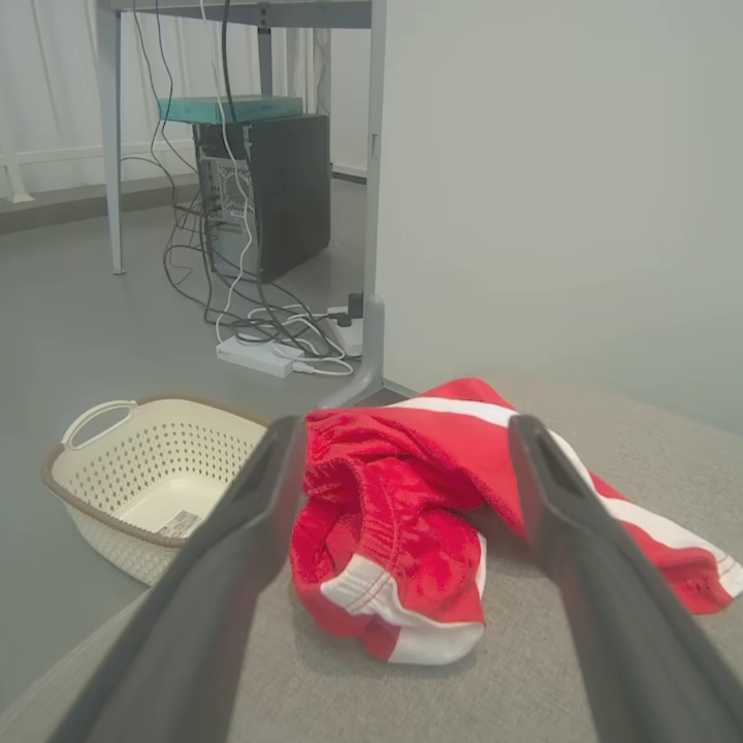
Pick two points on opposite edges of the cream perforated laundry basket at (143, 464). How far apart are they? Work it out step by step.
Actual span ~ 24.5 cm
Edges: (88, 541), (191, 398)
Span in pixels = sqrt((191 - 88)**2 + (541 - 398)**2) = 176 px
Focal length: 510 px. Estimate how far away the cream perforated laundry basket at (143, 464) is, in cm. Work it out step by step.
Distance = focal length * actual span / span in pixels = 510 * 24.5 / 176 = 71.0 cm
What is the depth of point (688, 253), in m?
0.595
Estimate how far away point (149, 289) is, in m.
1.459
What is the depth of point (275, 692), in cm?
20.5
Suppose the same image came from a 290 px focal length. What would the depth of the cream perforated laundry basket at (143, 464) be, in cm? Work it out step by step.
Distance = focal length * actual span / span in pixels = 290 * 24.5 / 176 = 40.4 cm
